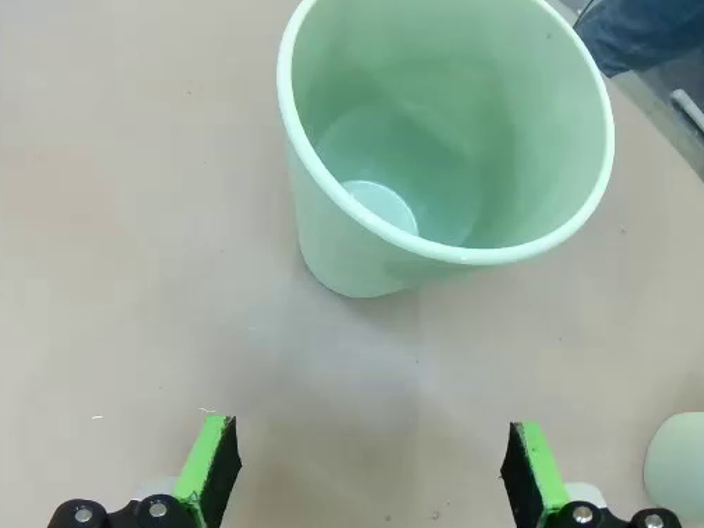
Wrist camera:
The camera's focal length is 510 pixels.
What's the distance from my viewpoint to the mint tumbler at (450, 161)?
21.6 centimeters.
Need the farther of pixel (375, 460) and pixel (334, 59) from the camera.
Pixel (375, 460).
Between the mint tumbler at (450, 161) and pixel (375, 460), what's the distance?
15.8 centimeters.
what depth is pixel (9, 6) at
27.1 centimeters.
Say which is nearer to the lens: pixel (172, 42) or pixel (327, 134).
Pixel (327, 134).
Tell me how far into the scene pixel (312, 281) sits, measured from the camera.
26.8 centimeters.
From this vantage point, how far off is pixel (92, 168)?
26.1 centimeters.
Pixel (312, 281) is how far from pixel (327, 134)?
8.6 centimeters.
